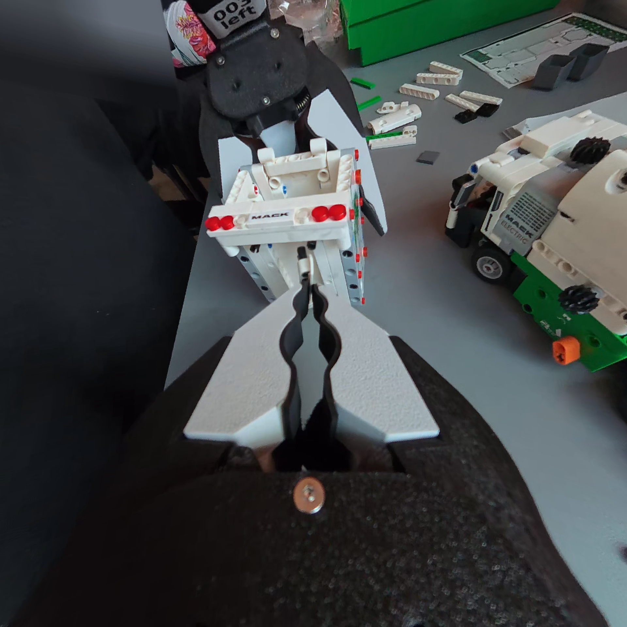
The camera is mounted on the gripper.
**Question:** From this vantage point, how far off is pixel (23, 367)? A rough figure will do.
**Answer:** 0.17 meters

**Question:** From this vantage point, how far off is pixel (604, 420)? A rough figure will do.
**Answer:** 0.14 meters

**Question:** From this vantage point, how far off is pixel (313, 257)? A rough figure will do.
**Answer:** 0.15 meters

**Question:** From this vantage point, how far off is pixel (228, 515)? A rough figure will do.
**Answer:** 0.05 meters

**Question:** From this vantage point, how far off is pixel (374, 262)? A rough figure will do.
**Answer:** 0.22 meters

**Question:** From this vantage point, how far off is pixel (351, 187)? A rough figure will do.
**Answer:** 0.14 meters

